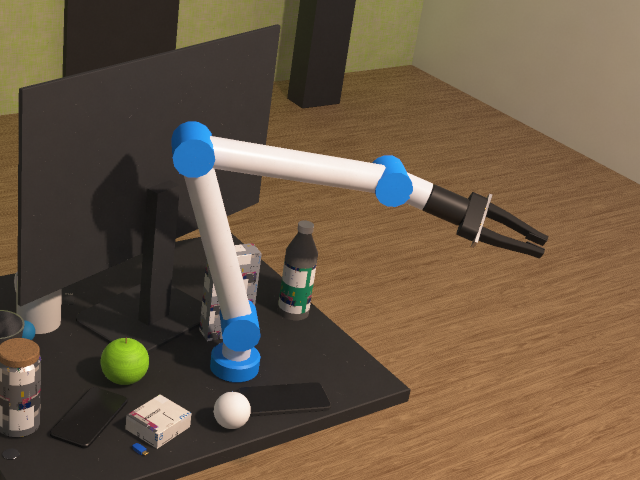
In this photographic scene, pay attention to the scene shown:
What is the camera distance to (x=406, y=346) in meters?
3.231

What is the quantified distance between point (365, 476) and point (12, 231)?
4.986 ft

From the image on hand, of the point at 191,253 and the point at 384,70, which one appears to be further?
the point at 384,70

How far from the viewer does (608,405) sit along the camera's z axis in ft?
10.186

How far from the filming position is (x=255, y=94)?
2005 mm

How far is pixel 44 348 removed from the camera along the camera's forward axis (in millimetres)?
1879

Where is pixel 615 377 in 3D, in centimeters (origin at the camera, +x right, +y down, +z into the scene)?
(88.9, 41.4, 324.0)

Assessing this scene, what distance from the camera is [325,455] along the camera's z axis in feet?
8.968

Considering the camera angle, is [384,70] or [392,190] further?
[384,70]

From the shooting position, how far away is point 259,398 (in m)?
1.825

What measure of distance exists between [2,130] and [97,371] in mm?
2579

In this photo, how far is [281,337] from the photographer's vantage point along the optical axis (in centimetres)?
201.3

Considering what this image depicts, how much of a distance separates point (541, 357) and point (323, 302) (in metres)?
0.692

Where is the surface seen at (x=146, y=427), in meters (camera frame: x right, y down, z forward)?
(-0.271, 0.293, 1.685)

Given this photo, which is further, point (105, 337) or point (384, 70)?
point (384, 70)

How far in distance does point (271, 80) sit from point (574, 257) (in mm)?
2164

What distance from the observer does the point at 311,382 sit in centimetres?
188.6
